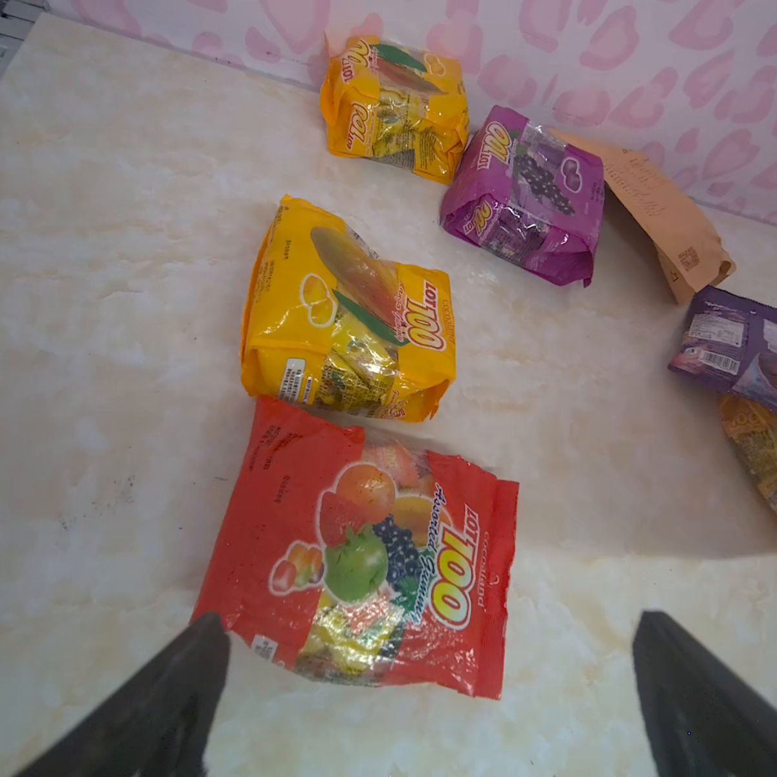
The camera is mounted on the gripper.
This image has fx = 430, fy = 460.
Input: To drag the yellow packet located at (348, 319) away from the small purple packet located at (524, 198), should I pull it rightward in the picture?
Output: no
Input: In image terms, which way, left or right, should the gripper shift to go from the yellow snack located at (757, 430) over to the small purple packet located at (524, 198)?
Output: left
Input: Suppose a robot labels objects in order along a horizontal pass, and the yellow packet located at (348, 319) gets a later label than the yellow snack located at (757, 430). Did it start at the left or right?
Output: right
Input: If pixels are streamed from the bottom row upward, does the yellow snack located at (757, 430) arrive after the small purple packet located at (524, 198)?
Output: no
